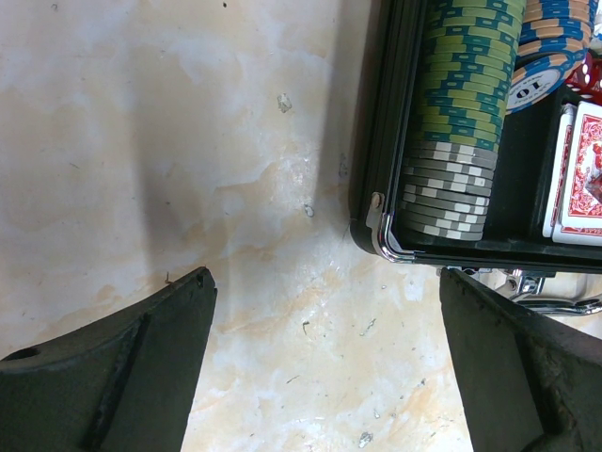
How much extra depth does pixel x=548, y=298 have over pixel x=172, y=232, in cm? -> 8.8 centimeters.
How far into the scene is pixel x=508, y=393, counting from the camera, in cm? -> 9.0 centimeters.
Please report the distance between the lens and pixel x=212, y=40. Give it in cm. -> 15.6 centimeters.
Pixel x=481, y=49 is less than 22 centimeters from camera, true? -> Yep.
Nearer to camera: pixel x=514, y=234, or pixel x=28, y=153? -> Pixel x=28, y=153.
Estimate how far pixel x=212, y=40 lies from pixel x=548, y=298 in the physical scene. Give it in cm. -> 24.5 centimeters.
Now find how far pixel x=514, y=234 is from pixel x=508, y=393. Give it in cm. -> 12.9 centimeters.
